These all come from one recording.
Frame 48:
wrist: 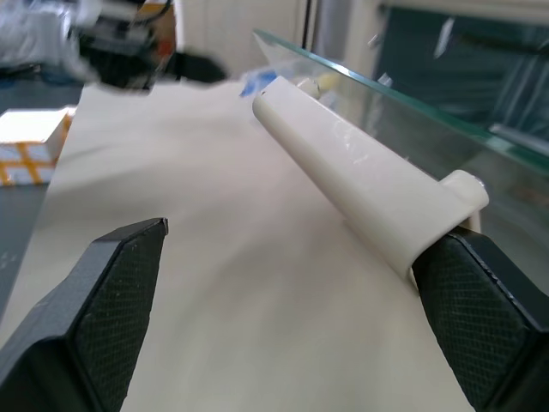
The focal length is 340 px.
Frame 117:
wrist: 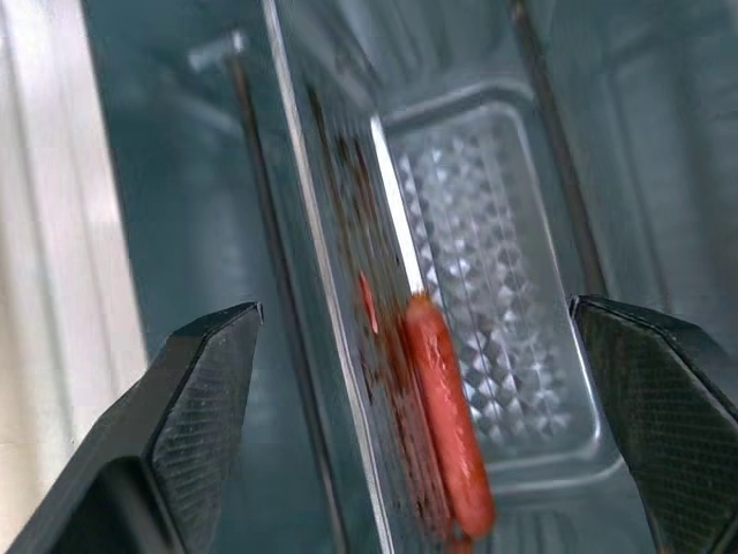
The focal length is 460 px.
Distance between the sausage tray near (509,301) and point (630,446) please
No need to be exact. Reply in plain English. 26 cm
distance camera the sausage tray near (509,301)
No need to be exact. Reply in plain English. About 33 cm.
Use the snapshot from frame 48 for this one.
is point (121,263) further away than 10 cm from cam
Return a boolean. False
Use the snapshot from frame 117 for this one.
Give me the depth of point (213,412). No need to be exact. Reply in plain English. Maybe 7 cm.
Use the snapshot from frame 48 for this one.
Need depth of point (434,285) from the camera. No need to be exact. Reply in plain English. About 8 cm from the camera.
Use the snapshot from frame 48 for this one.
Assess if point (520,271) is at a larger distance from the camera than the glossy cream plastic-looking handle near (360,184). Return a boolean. False
